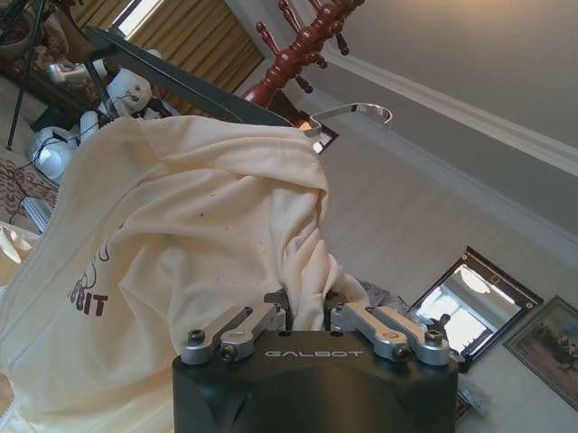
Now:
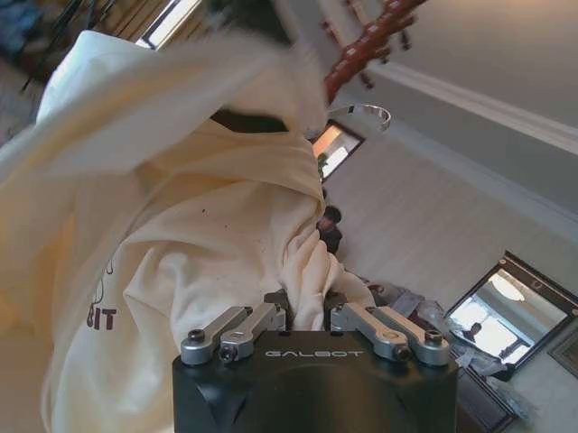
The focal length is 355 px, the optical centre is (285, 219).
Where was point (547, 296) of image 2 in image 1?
[505, 290]
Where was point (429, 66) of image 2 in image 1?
[396, 64]
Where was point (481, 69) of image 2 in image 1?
[444, 70]
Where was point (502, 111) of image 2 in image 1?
[464, 111]
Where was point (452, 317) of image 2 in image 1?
[419, 310]
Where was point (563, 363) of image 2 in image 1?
[516, 353]
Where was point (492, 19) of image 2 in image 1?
[451, 21]
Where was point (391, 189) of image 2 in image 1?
[362, 185]
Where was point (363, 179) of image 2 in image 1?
[335, 175]
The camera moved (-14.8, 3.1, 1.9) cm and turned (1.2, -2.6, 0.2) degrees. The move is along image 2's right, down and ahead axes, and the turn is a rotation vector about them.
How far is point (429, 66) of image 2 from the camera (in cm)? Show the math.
In image 1: (396, 64)
Lens distortion: small
With the camera's turn undone = (396, 64) rotated by (-1.2, 2.6, -0.2) degrees = (412, 70)
Disparity in x = 412 - 429 = -17 px
Pixels from centre = 412 - 285 = 127 px
Depth = (focal length * move right - pixels from centre * move ahead) / disparity = (355 * (-14.8) - 127 * 1.9) / (-17) = (-5254 - 241.3) / (-17) = -5495.3 / (-17) = 323.3 cm
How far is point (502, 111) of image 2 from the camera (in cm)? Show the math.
In image 1: (464, 111)
Lens distortion: small
With the camera's turn undone = (464, 111) rotated by (-1.2, 2.6, -0.2) degrees = (483, 116)
Disparity in x = 483 - 502 = -19 px
Pixels from centre = 483 - 285 = 198 px
Depth = (focal length * move right - pixels from centre * move ahead) / disparity = (355 * (-14.8) - 198 * 1.9) / (-19) = (-5254 - 376.2) / (-19) = -5630.2 / (-19) = 296.3 cm
